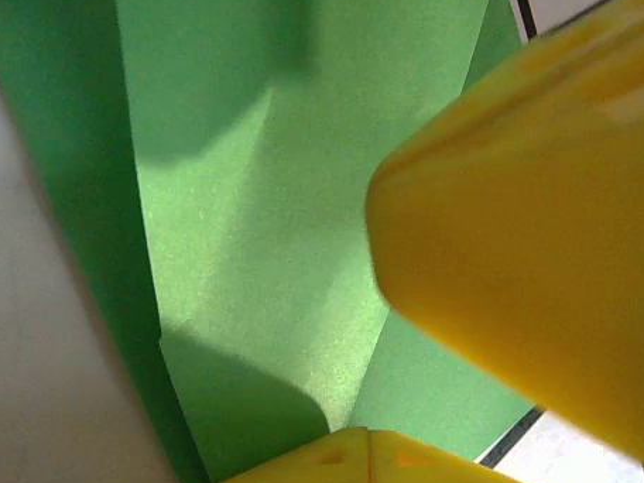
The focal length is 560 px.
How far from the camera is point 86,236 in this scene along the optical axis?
71 mm

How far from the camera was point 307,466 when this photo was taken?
0.077 metres

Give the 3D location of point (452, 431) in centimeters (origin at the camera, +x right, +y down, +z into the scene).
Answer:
(2.6, 3.7, 10.7)

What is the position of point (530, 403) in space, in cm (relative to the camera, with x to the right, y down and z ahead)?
(4.6, 3.6, 12.1)

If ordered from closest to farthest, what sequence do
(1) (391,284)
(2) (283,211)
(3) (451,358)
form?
(1) (391,284)
(2) (283,211)
(3) (451,358)

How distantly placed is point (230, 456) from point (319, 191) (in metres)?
0.042

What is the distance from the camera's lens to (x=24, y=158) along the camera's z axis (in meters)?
0.068

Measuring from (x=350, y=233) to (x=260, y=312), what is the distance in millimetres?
20

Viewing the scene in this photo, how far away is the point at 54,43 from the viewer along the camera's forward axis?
6.9 cm

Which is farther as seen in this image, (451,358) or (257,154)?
(451,358)

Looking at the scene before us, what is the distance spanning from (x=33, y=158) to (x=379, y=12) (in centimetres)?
5.9

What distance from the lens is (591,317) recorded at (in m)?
0.045

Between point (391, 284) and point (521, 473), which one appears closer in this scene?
point (391, 284)

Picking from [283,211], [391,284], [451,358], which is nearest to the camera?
[391,284]

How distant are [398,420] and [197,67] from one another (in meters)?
0.067

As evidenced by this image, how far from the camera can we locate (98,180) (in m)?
0.072

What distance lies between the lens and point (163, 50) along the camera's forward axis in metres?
0.076

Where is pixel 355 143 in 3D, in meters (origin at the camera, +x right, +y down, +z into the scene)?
(0.006, -0.016, 0.093)

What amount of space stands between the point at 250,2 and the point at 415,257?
4.8cm

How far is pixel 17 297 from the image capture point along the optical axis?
0.221ft

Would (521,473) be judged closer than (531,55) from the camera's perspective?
No

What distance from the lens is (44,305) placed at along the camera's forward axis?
2.72 inches
